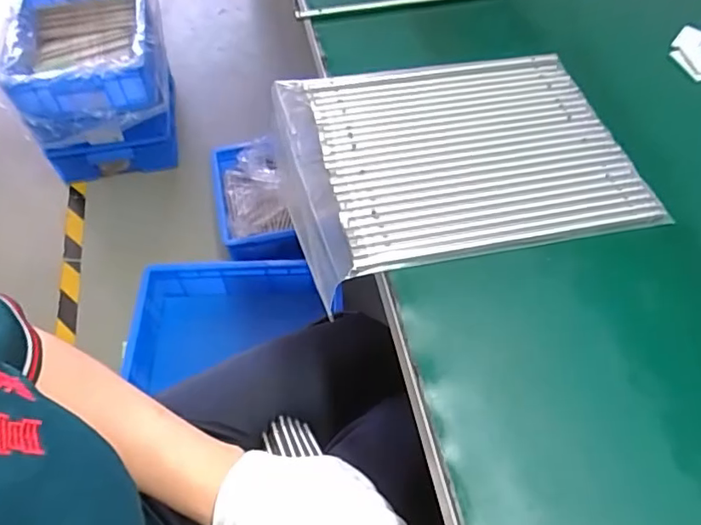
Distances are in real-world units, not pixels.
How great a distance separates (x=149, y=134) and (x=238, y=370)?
95.5 centimetres

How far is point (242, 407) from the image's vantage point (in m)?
0.50

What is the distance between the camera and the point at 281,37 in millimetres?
1701

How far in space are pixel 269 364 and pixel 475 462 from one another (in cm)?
28.2

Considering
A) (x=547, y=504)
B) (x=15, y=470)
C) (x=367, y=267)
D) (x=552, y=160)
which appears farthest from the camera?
(x=552, y=160)

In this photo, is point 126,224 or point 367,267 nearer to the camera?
point 367,267

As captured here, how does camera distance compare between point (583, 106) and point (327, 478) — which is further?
point (583, 106)

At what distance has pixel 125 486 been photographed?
249 millimetres

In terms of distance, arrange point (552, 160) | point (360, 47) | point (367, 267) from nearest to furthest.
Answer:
1. point (367, 267)
2. point (552, 160)
3. point (360, 47)

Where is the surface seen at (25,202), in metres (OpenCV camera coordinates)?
(-0.821, -0.152, 1.370)

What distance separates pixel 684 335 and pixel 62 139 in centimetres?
124.0

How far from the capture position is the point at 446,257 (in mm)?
357

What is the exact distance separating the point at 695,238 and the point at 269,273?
871 mm

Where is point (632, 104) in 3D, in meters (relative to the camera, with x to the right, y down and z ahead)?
(0.251, -0.141, 0.482)

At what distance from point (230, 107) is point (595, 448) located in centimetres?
170.1

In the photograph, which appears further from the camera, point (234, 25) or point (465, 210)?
point (234, 25)

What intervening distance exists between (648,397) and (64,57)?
53.19 inches

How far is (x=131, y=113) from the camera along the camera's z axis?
119.5 centimetres

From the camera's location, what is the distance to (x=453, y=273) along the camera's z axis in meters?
0.35

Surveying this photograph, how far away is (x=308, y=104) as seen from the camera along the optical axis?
16.91 inches

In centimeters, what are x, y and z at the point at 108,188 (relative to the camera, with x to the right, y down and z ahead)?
(-70.0, -21.5, 156.7)

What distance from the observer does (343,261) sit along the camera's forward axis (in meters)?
0.35

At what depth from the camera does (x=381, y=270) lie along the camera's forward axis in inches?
13.77
